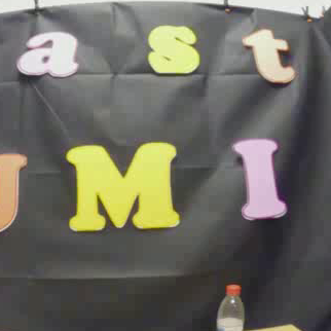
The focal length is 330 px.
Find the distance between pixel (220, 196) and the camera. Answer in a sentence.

It's 109.2 cm away.

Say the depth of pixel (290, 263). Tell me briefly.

About 106.3 cm from the camera.

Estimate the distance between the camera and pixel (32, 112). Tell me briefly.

Approximately 108.2 cm.

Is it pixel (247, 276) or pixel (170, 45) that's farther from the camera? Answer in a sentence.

Pixel (170, 45) is more distant.

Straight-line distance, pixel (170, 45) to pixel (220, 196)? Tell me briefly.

About 67.3 cm, straight-line.

